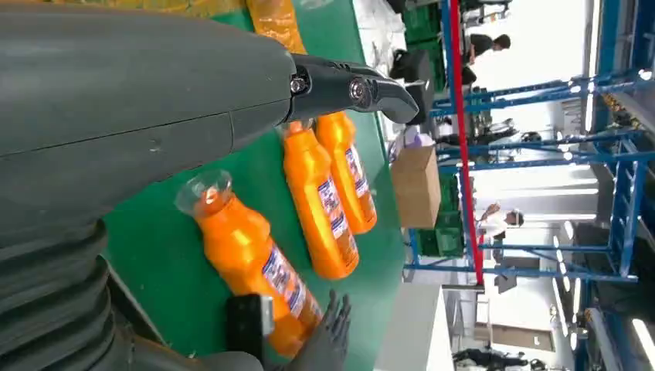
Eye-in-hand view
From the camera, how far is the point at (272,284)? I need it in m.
About 0.404 meters from the camera.
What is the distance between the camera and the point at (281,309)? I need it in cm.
Around 41.9 centimeters.
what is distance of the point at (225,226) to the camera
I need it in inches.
It's about 13.9 inches away.
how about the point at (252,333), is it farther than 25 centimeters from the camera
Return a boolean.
True
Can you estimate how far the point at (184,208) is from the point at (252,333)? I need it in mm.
My estimate is 161 millimeters.
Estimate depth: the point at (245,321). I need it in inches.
Its depth is about 15.0 inches.
